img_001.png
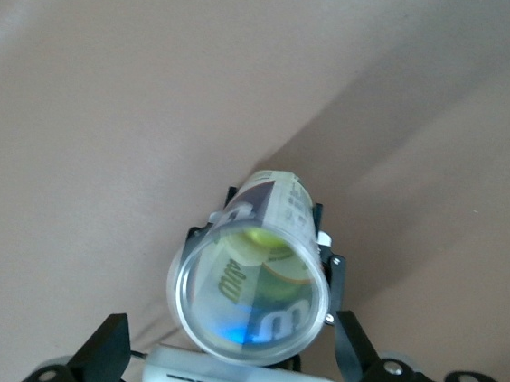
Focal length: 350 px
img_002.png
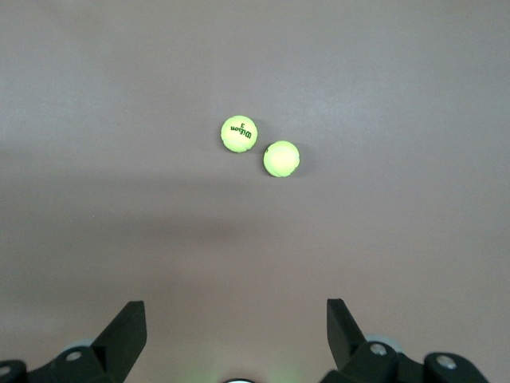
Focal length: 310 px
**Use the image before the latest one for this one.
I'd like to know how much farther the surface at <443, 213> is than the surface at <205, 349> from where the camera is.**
0.176 metres

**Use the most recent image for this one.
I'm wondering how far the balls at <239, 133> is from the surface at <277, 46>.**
0.188 metres

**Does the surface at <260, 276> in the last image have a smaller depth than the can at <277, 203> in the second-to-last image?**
no

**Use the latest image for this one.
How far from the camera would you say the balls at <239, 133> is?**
0.558 metres

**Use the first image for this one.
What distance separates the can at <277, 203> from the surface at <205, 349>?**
0.085 metres

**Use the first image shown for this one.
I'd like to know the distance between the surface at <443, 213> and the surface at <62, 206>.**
0.413 metres

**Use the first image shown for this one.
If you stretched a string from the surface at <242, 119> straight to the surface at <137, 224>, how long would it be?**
0.167 metres

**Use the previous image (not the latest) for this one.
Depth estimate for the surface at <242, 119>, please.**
0.348 metres

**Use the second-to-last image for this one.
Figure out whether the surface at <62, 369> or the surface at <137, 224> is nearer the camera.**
the surface at <62, 369>

